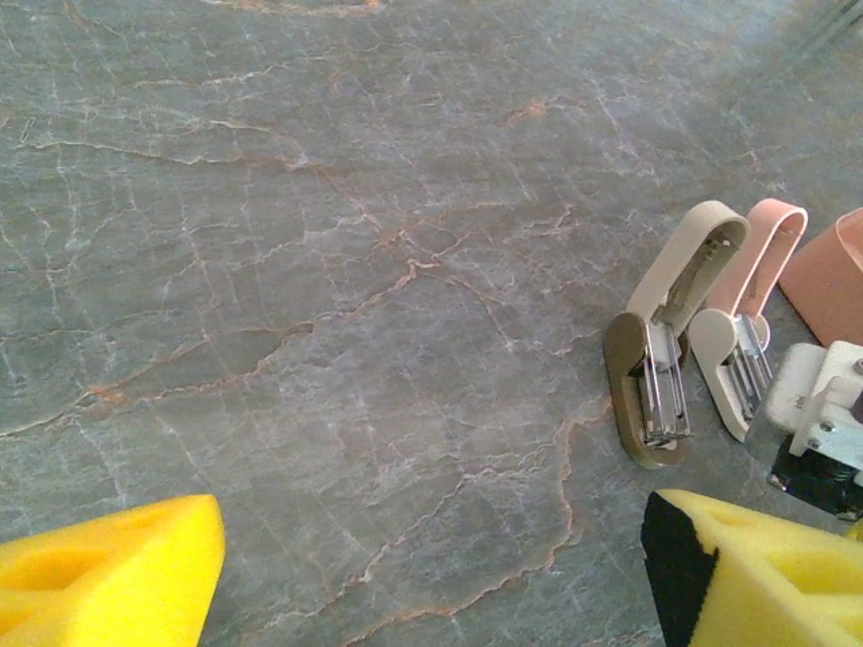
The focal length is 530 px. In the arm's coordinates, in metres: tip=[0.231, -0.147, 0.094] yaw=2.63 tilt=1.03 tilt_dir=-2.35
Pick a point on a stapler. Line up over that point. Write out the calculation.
Stapler: at (645, 344)
Spot straight below the gripper: (322, 566)
Offset right in the image ≈ 0.124 m
Offset up in the image ≈ 0.088 m
Image right, in the arm's axes = (cos(yaw), sin(yaw)) = (cos(2.63), sin(2.63)) = (-0.872, 0.490)
Image up, in the arm's axes = (-sin(yaw), cos(yaw)) = (-0.490, -0.872)
Move = offset right * image right + offset up * image up = 0.124 * (-0.872, 0.490) + 0.088 * (-0.490, -0.872) = (-0.151, -0.016) m
Goal = tip + move = (0.231, -0.147) + (-0.151, -0.016) = (0.080, -0.163) m
Length of the move = sqrt((-0.151)^2 + (-0.016)^2) = 0.152 m
Lined up before the move (within 0.02 m)? 0.152 >= 0.02, so no
